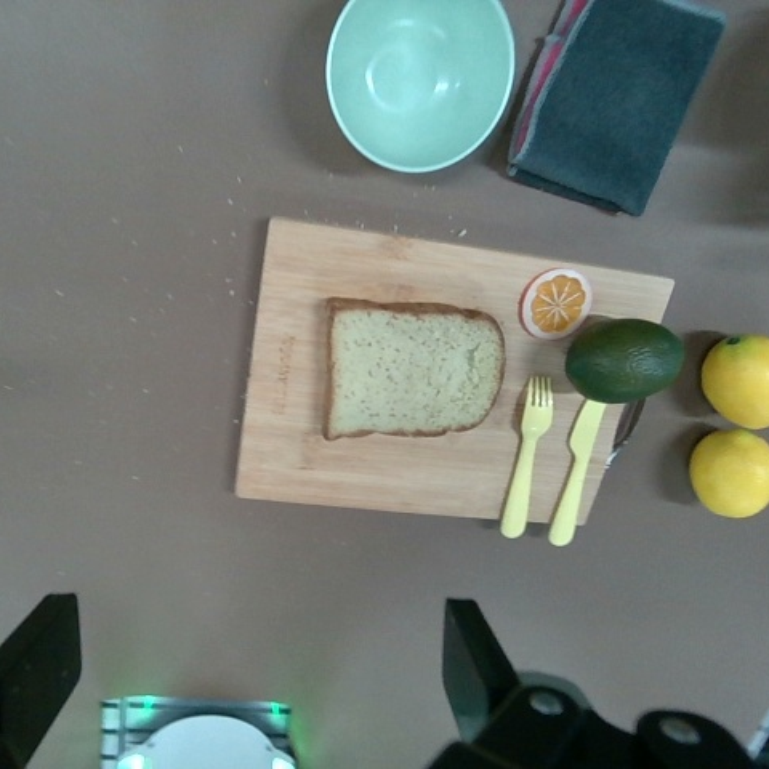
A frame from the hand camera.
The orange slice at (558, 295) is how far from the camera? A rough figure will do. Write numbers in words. forty-nine centimetres
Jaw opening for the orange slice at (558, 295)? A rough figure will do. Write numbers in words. six centimetres
